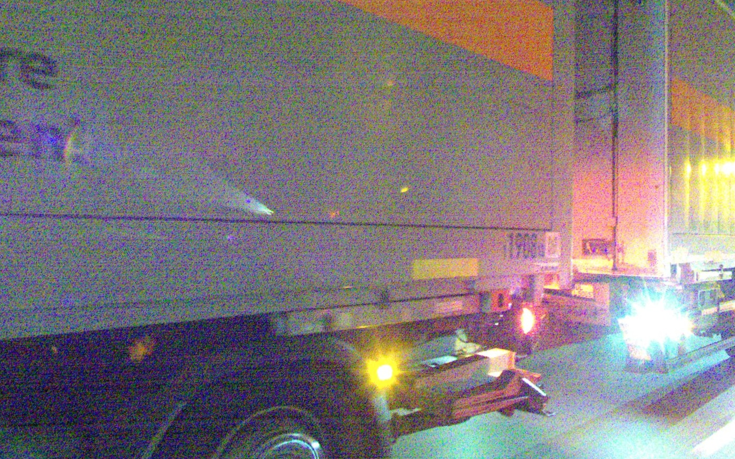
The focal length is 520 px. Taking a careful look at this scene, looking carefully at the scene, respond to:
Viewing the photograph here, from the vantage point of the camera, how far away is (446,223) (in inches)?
101

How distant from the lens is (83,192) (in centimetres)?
157

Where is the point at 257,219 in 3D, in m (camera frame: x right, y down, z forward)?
(-0.40, -0.03, 1.91)

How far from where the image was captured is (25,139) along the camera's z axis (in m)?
1.41

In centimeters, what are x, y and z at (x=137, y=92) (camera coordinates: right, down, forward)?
(-73, -42, 167)

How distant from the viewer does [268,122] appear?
1984mm

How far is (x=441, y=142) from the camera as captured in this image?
2588 millimetres

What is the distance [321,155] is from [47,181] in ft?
3.18

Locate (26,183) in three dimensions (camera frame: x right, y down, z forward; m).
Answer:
(-0.96, -0.12, 1.48)

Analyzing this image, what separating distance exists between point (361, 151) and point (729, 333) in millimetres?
6353

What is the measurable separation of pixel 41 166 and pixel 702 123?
214 inches

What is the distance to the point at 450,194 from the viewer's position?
2616mm

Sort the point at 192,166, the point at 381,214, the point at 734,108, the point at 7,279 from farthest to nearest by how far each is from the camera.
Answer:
the point at 734,108, the point at 381,214, the point at 192,166, the point at 7,279

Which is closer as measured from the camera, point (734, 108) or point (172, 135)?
point (172, 135)

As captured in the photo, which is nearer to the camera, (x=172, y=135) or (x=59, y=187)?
(x=59, y=187)

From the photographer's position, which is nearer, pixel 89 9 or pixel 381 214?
pixel 89 9

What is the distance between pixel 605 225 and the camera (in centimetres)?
478

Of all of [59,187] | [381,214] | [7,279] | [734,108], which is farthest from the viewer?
[734,108]

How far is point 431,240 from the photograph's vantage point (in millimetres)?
2518

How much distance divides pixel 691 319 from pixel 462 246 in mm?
3730

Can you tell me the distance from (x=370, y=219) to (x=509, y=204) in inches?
40.4

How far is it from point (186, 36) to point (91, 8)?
27 cm

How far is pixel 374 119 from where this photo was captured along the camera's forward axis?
90.2 inches
